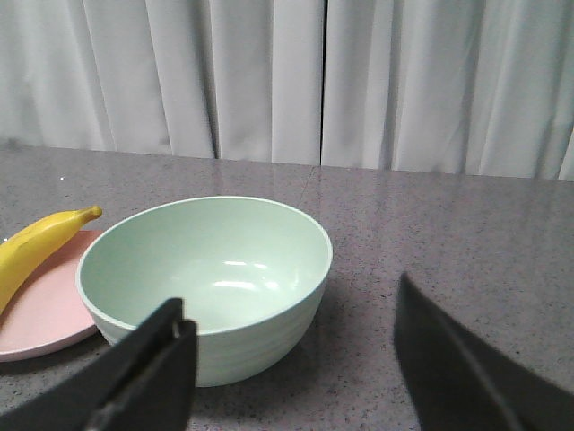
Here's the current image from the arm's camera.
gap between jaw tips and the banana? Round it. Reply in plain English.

44 centimetres, roughly.

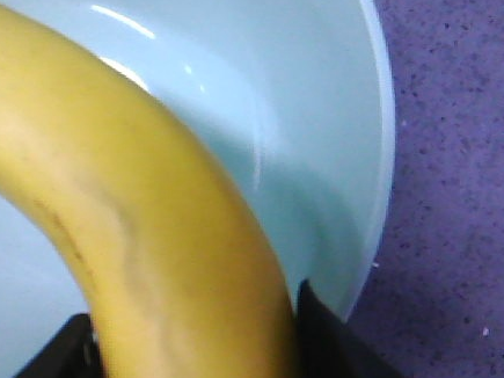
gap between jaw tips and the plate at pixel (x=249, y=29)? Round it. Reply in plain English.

12 centimetres, roughly.

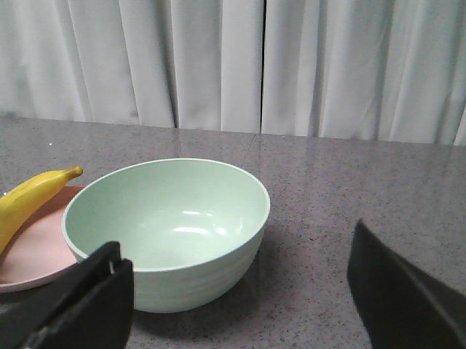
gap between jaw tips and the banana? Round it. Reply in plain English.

44 centimetres, roughly.

